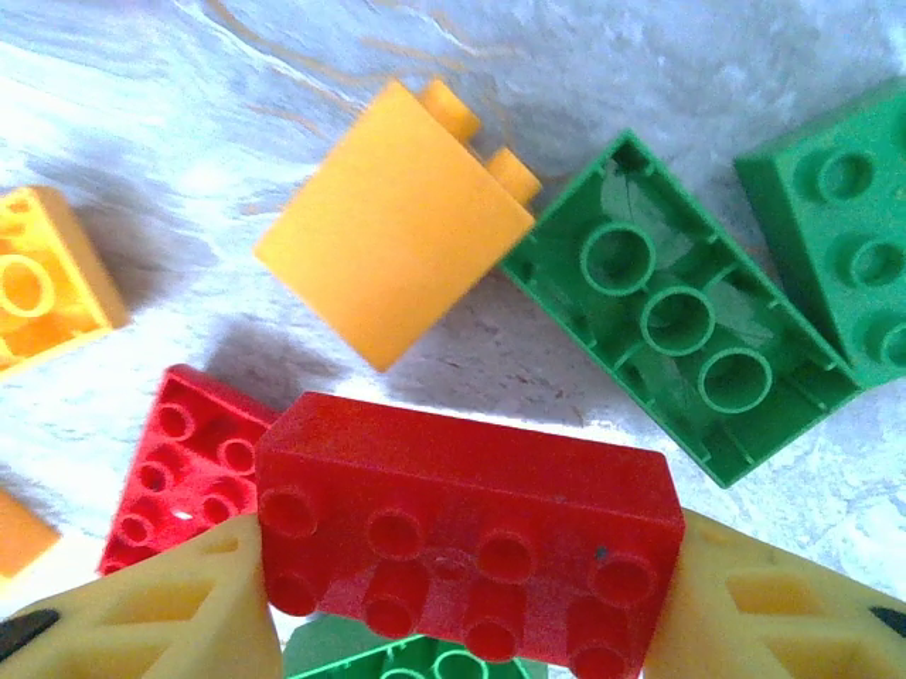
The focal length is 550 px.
- Not the length, the width: how wide is the green brick at (x=624, y=260)?
- 3.3 centimeters
- how far away is the green brick at (x=624, y=260) from the camera in this shot
- 11.0 centimeters
- What's the z-distance of the yellow brick at (x=401, y=219) from the camera?
- 9.1 centimeters
- Judging from the image, how far is the green brick at (x=624, y=260) from the yellow brick at (x=401, y=219)?
- 4.7 centimeters
- How much jaw opening does the yellow brick at (x=401, y=219) require?
- 3.8 centimeters
- how long is the thing, the green brick at (x=624, y=260)
- 6.7 centimeters
